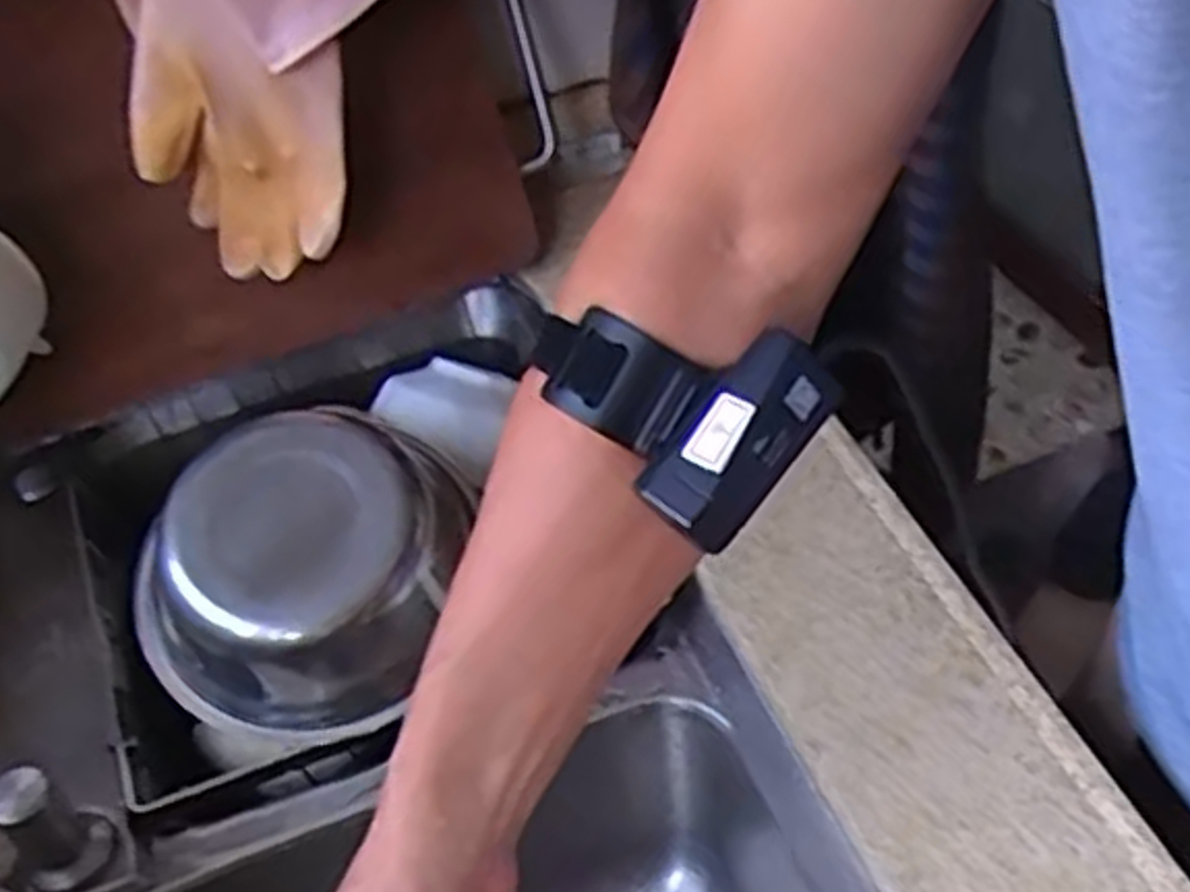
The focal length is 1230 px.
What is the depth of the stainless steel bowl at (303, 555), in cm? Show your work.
Edges: (350, 408), (233, 732)
Physical size ≈ 17.7 cm
Size in pixels = √((350 − 233)² + (732 − 408)²) = 344 px
Depth = focal length × physical size ÷ size in pixels = 1230 × 17.7 ÷ 344 = 63.3 cm
